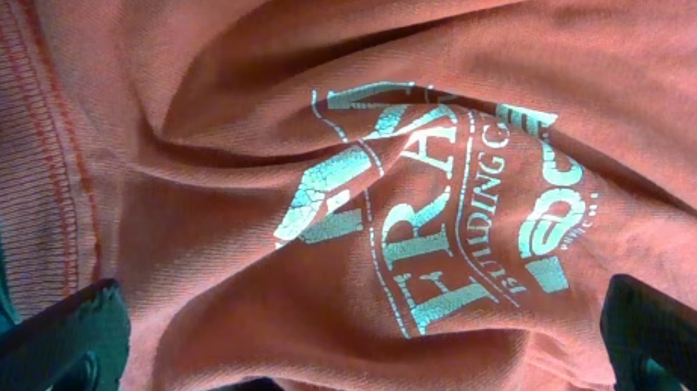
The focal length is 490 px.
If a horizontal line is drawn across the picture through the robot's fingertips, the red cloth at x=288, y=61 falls above it.
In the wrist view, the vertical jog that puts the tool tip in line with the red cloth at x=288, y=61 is 3.1 cm up.
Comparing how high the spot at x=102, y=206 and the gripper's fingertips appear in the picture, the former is higher.
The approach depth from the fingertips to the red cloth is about 5.6 cm.
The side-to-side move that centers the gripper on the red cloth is 2.1 cm left.
